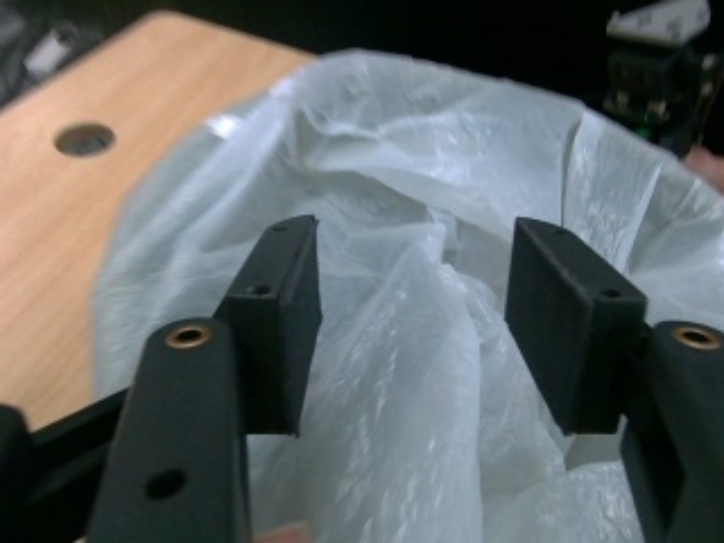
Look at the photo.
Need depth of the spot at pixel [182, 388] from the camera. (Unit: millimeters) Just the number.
64
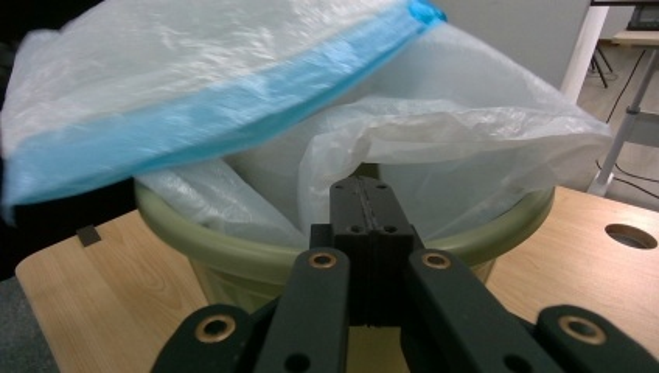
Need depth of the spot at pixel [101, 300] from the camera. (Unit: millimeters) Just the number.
347
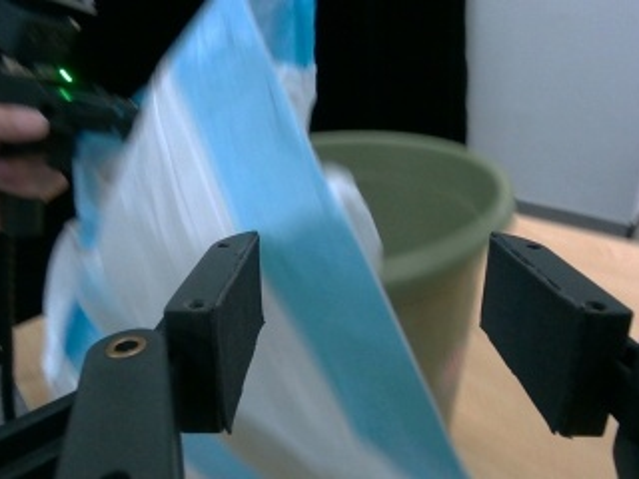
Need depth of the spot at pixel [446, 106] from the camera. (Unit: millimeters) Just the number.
1736
